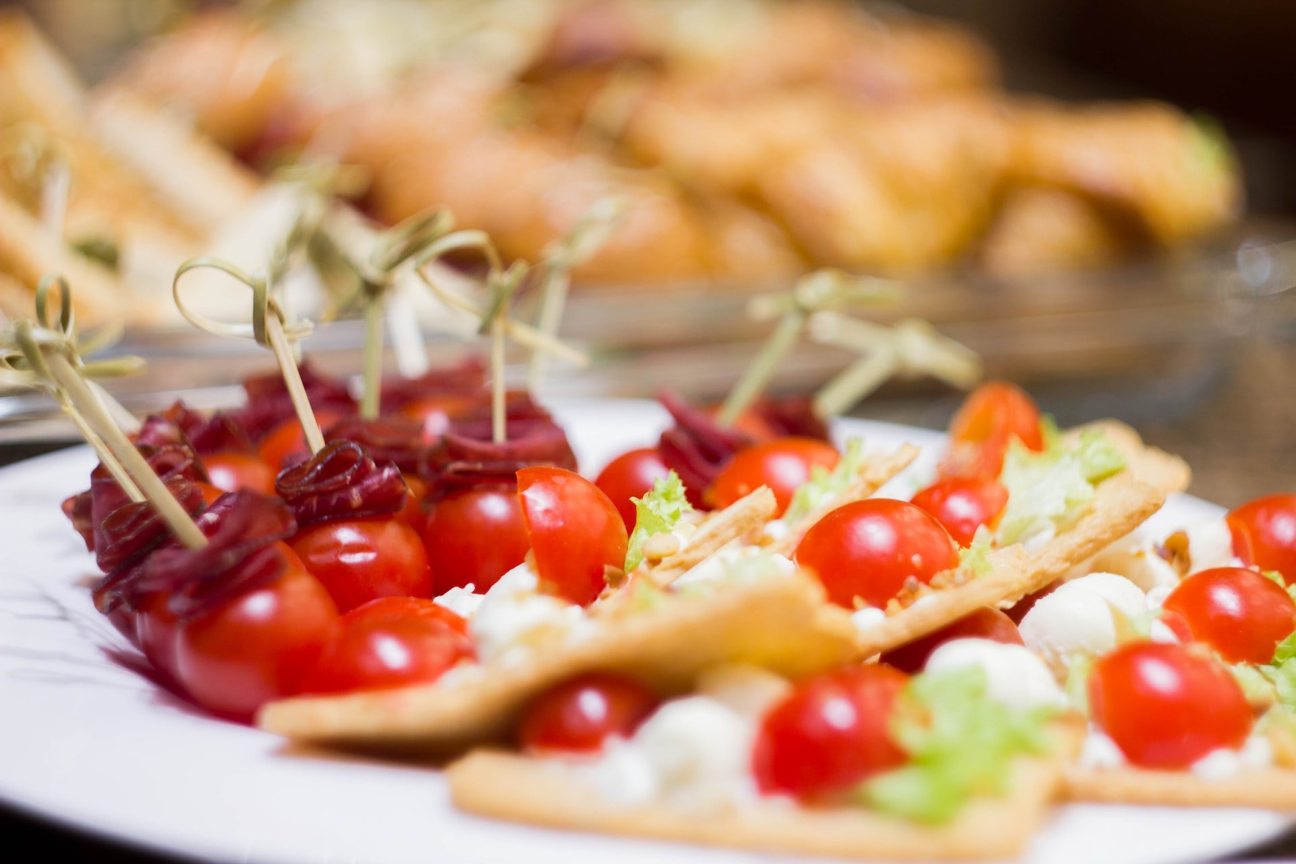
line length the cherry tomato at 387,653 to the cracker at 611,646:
3.9 centimetres
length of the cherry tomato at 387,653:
2.6 centimetres
